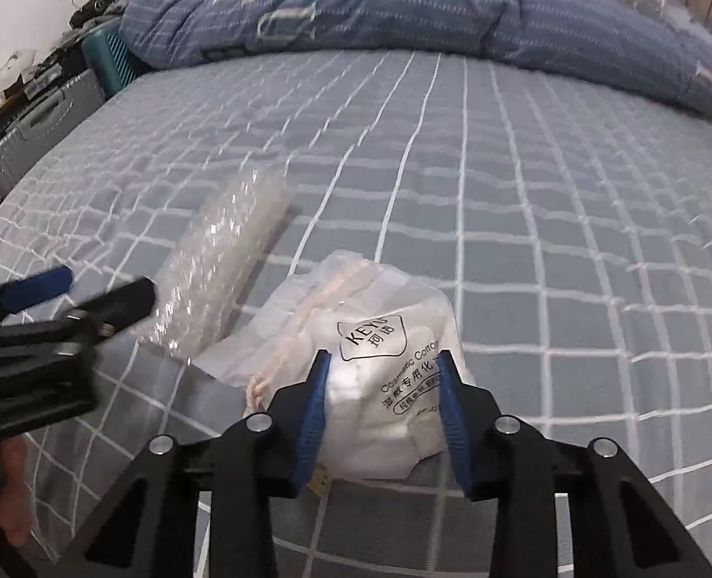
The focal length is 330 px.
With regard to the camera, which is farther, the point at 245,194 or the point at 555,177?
the point at 555,177

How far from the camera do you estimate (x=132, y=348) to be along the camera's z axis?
181 millimetres

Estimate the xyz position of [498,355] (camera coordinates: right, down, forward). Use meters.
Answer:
(0.071, 0.034, 0.155)

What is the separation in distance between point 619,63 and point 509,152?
0.487 m

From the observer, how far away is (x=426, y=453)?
0.121 meters

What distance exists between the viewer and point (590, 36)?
0.366 metres

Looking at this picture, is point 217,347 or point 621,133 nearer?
point 217,347

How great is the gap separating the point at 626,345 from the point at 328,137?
1.013ft

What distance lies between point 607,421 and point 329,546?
14.2cm

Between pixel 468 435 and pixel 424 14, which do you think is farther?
pixel 424 14

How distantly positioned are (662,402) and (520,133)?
0.300 meters

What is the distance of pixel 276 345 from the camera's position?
5.51 inches

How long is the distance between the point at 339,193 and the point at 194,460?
0.209 metres

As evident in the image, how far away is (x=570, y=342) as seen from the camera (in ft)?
0.499

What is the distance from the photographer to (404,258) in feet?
0.648

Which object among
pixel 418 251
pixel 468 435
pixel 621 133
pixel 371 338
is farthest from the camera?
pixel 621 133

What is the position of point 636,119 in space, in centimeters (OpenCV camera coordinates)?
(46.5, -28.7, 35.6)

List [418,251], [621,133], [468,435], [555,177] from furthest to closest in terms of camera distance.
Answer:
1. [621,133]
2. [555,177]
3. [418,251]
4. [468,435]

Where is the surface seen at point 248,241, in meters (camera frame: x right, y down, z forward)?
(-0.067, -0.029, 0.197)

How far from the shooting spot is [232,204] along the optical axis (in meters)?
0.201

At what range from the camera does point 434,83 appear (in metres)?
0.415

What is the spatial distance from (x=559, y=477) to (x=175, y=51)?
3.483ft

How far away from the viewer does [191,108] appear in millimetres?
448
